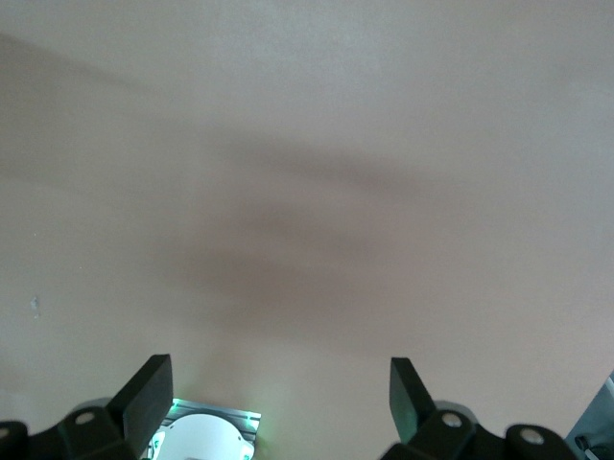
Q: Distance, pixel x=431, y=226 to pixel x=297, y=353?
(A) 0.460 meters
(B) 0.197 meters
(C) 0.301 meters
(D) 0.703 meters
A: (C)
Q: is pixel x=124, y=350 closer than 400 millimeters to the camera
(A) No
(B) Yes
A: (A)
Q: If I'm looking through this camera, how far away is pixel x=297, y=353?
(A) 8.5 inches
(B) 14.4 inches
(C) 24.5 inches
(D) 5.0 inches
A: (C)
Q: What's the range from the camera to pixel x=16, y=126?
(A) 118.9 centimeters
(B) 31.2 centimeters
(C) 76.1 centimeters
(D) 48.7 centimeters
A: (D)
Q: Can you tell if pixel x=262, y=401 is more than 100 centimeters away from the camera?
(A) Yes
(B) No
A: (B)
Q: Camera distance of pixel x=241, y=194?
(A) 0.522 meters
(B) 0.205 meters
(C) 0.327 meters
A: (A)
